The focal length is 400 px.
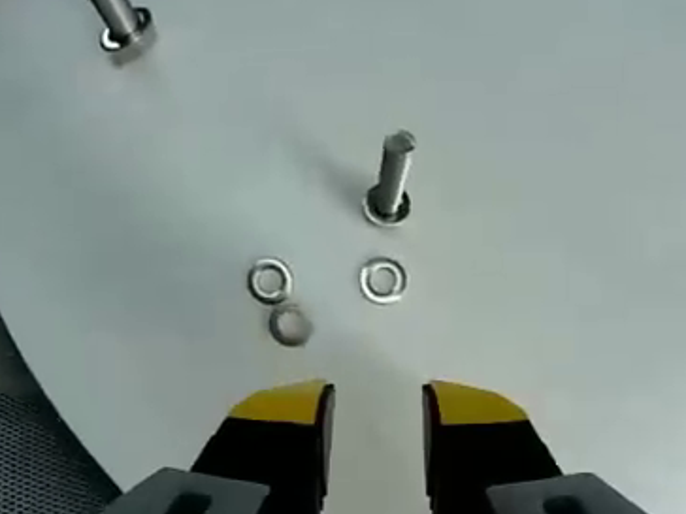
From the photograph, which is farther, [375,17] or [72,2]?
[72,2]

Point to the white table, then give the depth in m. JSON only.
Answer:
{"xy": [634, 38], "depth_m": 0.196}

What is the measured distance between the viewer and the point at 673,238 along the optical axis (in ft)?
0.537

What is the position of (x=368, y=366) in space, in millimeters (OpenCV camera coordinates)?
(10, 44, 157)

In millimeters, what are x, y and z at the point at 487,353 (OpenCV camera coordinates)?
(60, 41, 156)

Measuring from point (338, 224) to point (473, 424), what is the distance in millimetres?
106

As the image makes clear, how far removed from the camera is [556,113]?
181 millimetres

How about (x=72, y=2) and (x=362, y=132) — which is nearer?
(x=362, y=132)

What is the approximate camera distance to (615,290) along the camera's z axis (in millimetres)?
160

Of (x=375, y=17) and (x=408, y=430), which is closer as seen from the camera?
(x=408, y=430)

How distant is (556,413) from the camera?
0.149 m

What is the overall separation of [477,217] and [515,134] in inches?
2.01

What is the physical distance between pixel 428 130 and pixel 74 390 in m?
0.216

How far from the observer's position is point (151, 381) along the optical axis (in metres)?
0.157

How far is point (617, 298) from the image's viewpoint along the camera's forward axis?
15.9 centimetres

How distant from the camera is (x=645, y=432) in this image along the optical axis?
0.143 meters

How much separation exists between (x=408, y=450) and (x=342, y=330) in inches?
2.28

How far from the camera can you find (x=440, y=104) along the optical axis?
0.183 metres

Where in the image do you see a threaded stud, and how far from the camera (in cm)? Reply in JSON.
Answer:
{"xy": [391, 176], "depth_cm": 13.2}
